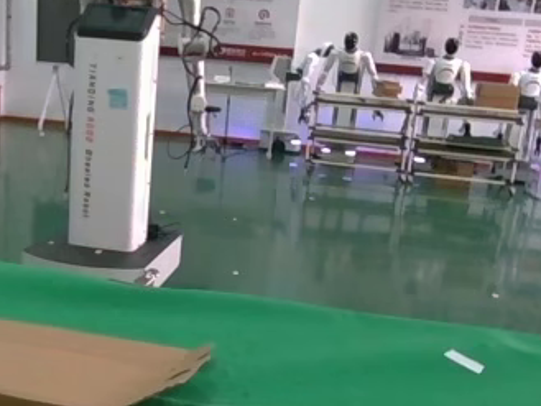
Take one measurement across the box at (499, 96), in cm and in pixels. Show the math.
Physical span ≈ 34.8 cm
Edge pixels: (477, 94), (518, 98)
Span in pixels = √((518 - 477)² + (98 - 94)²) = 41 px
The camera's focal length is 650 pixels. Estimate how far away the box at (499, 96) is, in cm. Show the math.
Distance = focal length × physical span / span in pixels = 650 × 34.8 / 41 = 551.7 cm
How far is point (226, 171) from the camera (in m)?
5.741
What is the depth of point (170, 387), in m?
0.504
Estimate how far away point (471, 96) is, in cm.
581.5
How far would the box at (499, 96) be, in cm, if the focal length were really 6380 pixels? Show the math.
Distance = focal length × physical span / span in pixels = 6380 × 34.8 / 41 = 5415.2 cm
